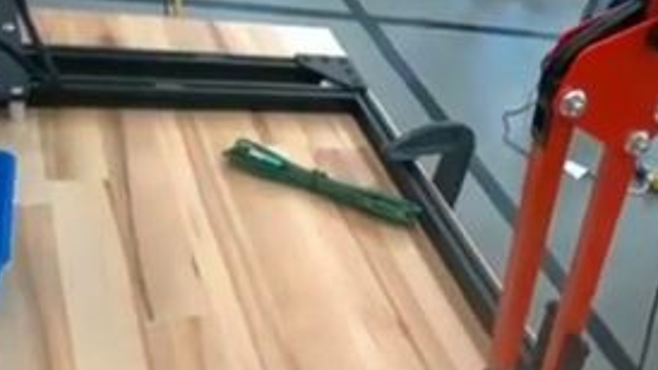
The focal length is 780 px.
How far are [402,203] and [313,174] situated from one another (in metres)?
0.08

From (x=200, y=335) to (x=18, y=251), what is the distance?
14.0cm

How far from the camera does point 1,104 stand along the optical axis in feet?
2.17

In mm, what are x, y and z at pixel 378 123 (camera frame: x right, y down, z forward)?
(50, -58, 769)

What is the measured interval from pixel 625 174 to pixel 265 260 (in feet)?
1.15

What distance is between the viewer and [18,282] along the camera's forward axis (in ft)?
1.71

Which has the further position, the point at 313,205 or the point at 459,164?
the point at 459,164

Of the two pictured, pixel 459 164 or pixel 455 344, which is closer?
pixel 455 344

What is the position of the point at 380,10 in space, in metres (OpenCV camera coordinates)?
(0.227, -0.724, 3.370)

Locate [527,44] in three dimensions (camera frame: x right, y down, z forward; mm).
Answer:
(880, -612, 3461)

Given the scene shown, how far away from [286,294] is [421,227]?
15.7 cm

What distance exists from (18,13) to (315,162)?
11.33 inches

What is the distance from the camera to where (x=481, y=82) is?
3045mm

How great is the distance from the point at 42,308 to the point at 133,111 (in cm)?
25.3

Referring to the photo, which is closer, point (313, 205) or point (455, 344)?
point (455, 344)

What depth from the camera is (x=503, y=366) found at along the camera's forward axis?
0.35m

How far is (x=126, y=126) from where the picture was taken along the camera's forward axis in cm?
69.6

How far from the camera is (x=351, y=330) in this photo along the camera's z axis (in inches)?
21.79

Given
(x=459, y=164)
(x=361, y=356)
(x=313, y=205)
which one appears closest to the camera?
(x=361, y=356)

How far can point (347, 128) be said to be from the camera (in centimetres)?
77.9

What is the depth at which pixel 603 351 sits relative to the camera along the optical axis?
6.192 ft

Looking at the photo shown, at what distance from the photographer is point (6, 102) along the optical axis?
2.165ft

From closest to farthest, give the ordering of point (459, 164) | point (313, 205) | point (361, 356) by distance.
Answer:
point (361, 356) → point (313, 205) → point (459, 164)
